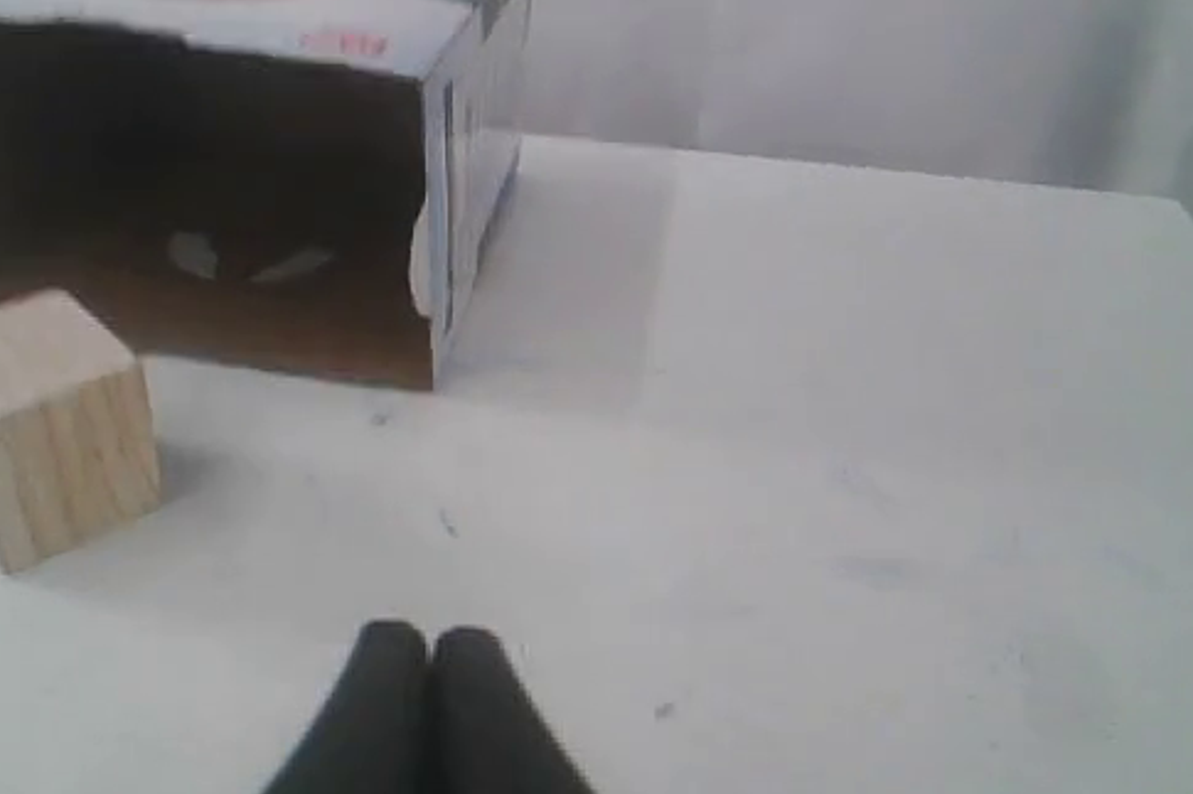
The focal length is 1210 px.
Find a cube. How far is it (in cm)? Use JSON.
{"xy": [35, 416], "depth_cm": 38.5}
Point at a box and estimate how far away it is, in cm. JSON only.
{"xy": [222, 121], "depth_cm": 46.5}
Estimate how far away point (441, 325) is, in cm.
49.7
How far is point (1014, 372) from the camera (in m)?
0.520
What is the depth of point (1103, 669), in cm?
38.1
